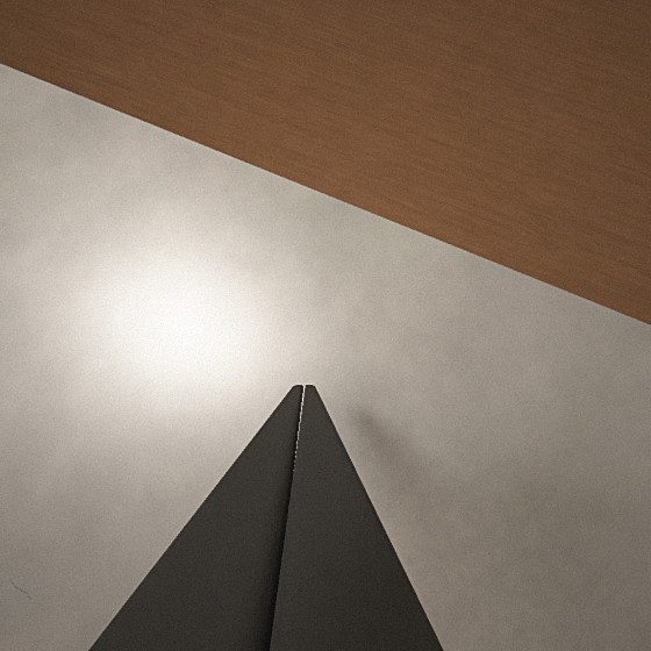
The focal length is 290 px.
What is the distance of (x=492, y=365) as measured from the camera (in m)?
0.167

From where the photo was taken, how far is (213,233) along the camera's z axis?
18.5cm

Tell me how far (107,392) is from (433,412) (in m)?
0.184

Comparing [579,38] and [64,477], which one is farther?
[579,38]

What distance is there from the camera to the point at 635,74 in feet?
3.414

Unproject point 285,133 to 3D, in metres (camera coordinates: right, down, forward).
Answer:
(-0.135, -0.650, 0.963)

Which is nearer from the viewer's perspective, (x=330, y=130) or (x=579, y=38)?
(x=330, y=130)

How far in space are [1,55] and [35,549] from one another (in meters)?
1.733

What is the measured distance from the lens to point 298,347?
6.63 inches

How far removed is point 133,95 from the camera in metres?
0.992

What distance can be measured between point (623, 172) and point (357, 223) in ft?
4.265

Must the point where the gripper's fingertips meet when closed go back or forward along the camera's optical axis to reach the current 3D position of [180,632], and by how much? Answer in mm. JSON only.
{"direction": "back", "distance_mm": 79}

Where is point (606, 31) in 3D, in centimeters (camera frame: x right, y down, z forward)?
(107.1, -112.0, 108.9)

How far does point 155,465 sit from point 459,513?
0.163 metres

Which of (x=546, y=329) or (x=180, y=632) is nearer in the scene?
(x=180, y=632)

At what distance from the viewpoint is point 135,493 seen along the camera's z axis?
150mm

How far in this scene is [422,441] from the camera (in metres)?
0.157

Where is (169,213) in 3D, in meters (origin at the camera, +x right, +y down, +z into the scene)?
(-0.103, -0.074, 0.188)

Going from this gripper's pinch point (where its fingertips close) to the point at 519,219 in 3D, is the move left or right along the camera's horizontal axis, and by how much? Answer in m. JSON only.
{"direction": "right", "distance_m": 0.618}

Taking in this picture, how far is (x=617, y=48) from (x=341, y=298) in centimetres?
174.0

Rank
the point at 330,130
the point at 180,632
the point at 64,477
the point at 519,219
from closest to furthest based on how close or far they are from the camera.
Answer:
1. the point at 180,632
2. the point at 64,477
3. the point at 519,219
4. the point at 330,130

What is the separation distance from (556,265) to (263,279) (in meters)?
1.017

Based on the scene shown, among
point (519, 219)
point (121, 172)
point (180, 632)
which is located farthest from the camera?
point (519, 219)

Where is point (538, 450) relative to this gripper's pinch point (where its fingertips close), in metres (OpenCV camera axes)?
(0.126, 0.043, 0.041)

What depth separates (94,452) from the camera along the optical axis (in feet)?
0.505

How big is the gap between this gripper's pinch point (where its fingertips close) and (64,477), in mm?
145

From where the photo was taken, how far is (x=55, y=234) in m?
0.183
